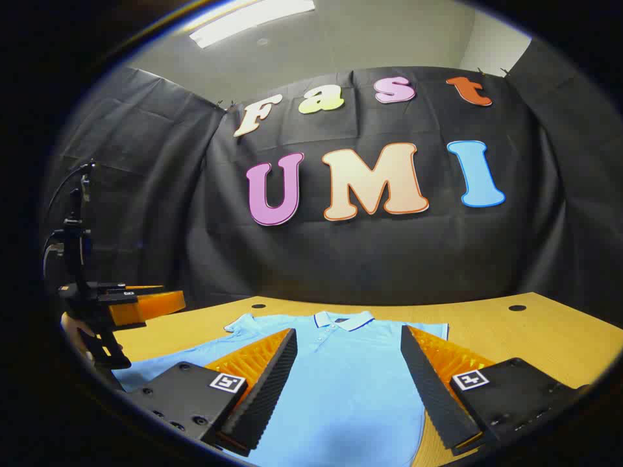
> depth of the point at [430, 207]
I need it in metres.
Roughly 0.590m from the viewpoint.
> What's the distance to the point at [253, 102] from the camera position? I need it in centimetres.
97.3cm.
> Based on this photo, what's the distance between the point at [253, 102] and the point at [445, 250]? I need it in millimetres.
Looks like 1310mm.
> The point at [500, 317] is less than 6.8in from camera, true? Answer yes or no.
no
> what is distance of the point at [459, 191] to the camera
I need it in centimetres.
Looks like 55.3cm.
